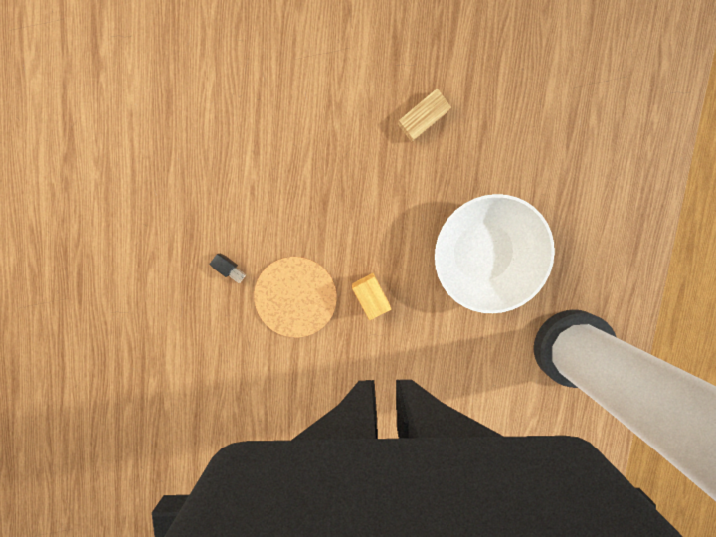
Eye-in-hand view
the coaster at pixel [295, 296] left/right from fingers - left 85 millimeters
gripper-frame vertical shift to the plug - up 4 millimeters
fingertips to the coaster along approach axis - 303 millimeters
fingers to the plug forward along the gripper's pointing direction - 293 millimeters
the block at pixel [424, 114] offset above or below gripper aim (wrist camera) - up 168 millimeters
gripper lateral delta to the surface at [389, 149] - right 22 millimeters
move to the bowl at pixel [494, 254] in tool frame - right 144 millimeters, up 18 millimeters, forward 308 millimeters
